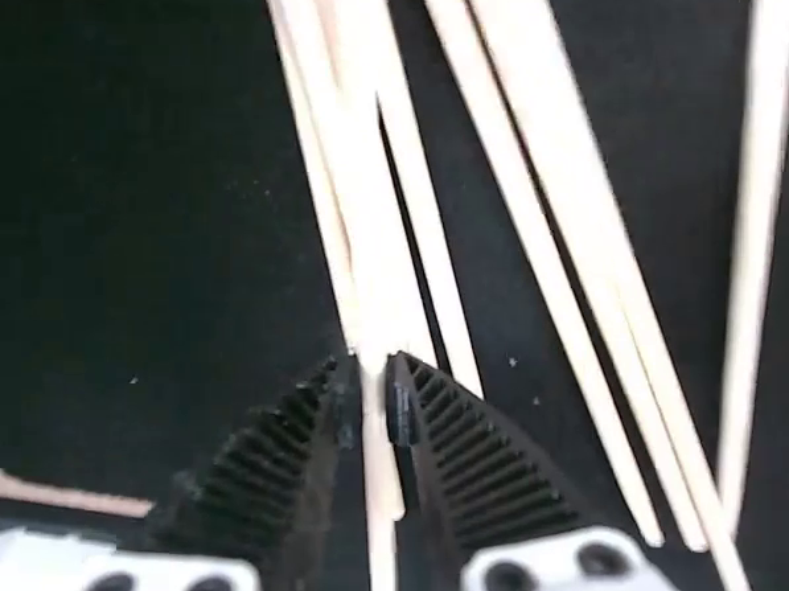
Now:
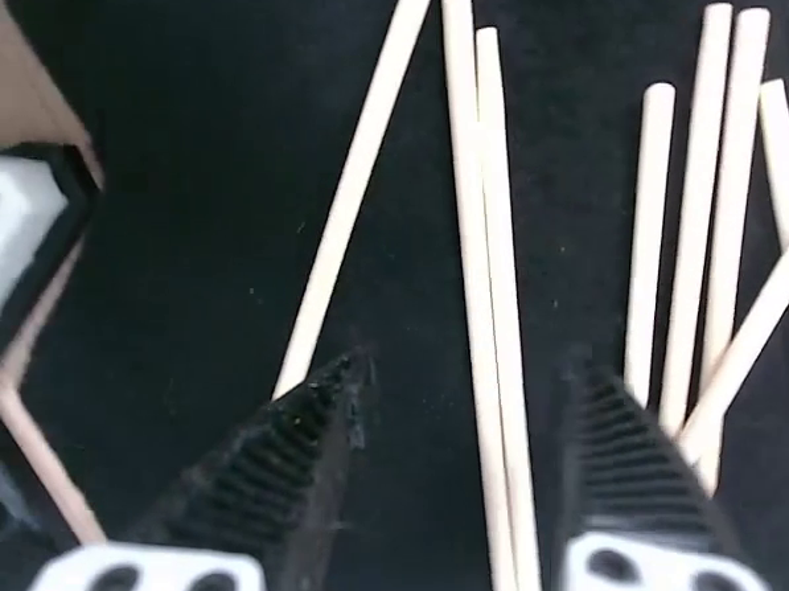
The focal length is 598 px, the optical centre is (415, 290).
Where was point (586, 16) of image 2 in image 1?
out of view
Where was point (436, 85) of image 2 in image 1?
out of view
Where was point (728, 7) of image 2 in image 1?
out of view
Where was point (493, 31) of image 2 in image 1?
out of view
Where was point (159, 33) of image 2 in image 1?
out of view
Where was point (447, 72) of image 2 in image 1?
out of view
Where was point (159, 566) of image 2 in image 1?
on the gripper
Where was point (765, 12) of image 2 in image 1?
out of view
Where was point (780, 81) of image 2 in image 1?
out of view
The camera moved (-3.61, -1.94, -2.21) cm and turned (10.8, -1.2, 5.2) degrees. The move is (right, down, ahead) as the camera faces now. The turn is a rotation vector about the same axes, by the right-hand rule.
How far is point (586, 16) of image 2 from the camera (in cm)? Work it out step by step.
Match in image 1: out of view, so can't triangulate
Estimated depth ~ 12.4 cm
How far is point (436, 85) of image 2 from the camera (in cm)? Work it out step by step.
Match in image 1: out of view, so can't triangulate
Estimated depth ~ 12.8 cm
